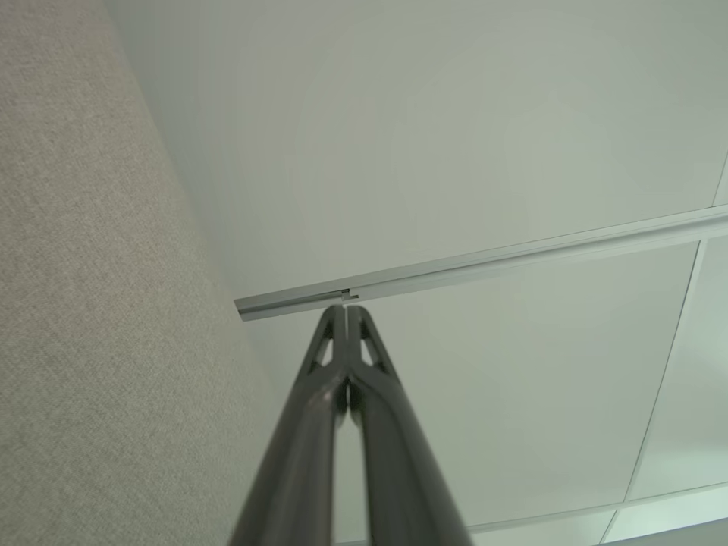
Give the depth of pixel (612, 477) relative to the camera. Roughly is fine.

Its depth is about 1077 millimetres.

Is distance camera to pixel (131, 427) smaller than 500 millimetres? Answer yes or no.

yes

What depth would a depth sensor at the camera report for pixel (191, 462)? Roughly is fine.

Its depth is about 264 millimetres.

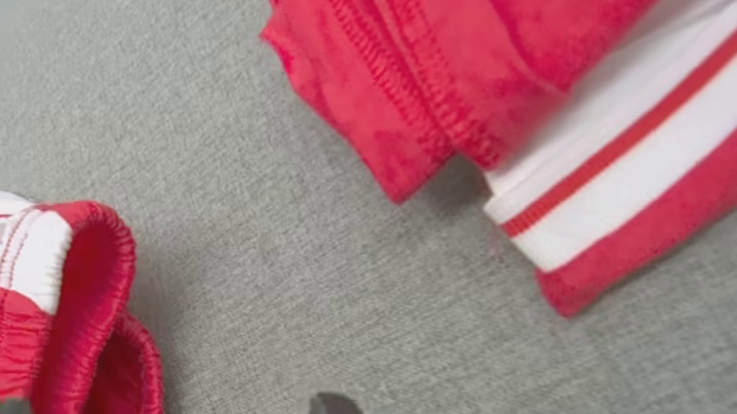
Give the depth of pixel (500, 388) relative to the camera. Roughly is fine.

Its depth is about 144 millimetres.

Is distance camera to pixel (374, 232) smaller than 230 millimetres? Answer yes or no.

yes

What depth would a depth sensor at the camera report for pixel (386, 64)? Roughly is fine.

Its depth is about 155 millimetres.

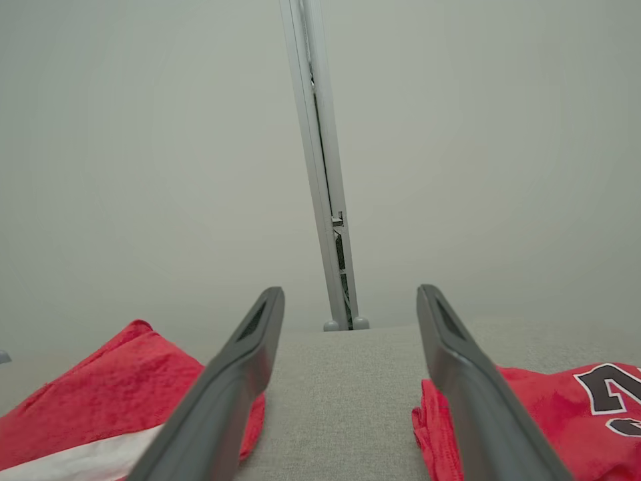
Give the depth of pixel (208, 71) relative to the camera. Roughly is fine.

Its depth is about 623 millimetres.

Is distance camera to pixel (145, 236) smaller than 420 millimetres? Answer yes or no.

no

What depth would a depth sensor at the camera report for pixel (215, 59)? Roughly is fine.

Its depth is about 614 millimetres.

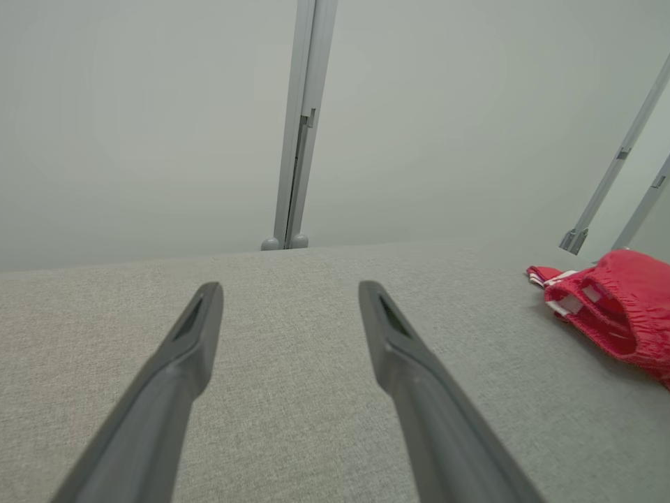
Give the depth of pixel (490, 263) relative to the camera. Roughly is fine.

Its depth is about 479 millimetres.

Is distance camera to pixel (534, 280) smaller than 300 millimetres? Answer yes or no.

no

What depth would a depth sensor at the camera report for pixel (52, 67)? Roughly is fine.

Its depth is about 383 millimetres.

